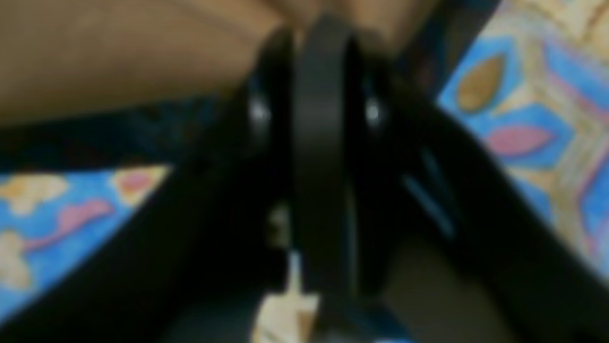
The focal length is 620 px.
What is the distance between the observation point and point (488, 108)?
0.155m

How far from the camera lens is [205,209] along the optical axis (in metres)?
0.074

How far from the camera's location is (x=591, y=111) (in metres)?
0.154

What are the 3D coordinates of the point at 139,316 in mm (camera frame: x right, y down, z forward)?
(-15, 13, 59)

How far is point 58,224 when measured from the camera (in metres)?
0.153

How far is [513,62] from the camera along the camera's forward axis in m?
0.158

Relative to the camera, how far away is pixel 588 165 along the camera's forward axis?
5.91 inches

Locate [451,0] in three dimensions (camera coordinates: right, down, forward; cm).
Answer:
(4.0, -4.7, 16.4)

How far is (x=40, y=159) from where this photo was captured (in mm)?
157

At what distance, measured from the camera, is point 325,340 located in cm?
14.2

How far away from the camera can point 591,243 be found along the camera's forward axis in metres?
0.145
